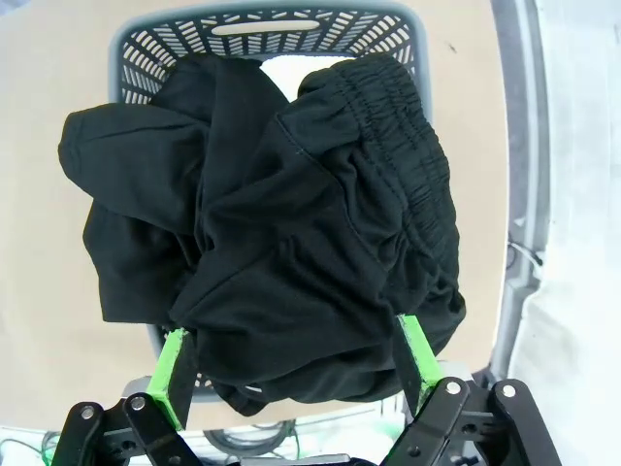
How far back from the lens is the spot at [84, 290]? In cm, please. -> About 35.3 cm.
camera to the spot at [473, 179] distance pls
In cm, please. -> About 39.1 cm.
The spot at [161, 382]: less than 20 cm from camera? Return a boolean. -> True
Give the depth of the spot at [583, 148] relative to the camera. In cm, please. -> About 110.3 cm.
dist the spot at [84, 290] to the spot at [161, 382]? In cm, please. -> About 33.5 cm.
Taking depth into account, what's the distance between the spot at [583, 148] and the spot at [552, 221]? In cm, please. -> About 38.5 cm.
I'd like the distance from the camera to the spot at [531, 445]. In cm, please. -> About 6.6 cm.
